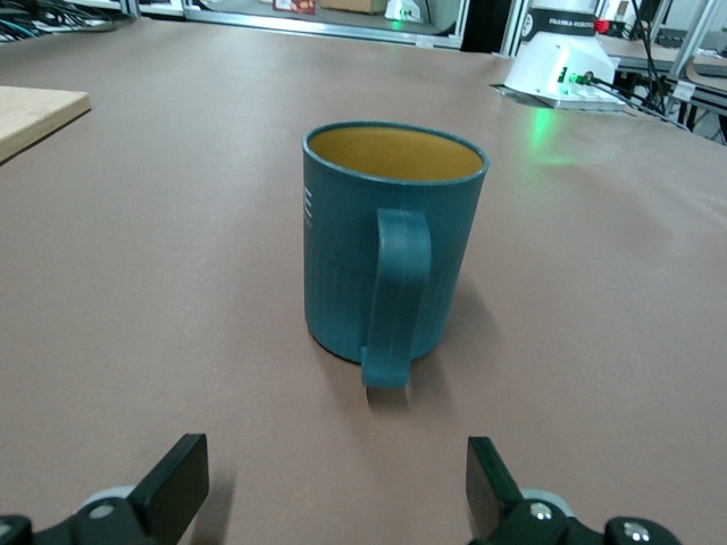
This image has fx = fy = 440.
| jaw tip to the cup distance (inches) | 3 |
